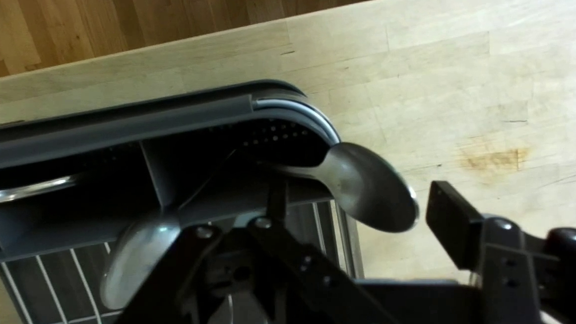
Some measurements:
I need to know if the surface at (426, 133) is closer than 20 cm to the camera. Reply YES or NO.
NO
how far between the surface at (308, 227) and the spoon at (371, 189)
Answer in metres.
0.173 m or so.
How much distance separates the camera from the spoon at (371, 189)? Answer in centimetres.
It's 15.5 cm away.
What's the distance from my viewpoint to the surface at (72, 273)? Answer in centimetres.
I'd estimate 32.3 cm.
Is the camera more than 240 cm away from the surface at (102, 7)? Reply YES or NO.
NO
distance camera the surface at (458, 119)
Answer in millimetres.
Maybe 347 mm.
